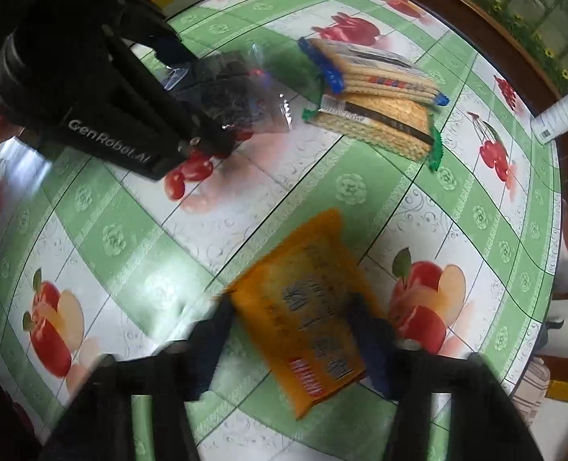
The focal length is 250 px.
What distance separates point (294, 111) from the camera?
6.4in
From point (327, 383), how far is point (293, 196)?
4.3in
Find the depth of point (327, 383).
4.3in
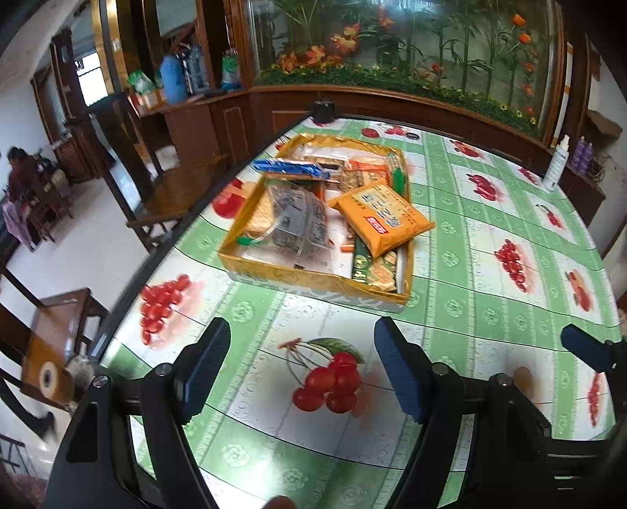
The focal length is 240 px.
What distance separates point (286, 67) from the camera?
41.1in
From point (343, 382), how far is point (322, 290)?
3.3in
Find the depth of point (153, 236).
35.6in
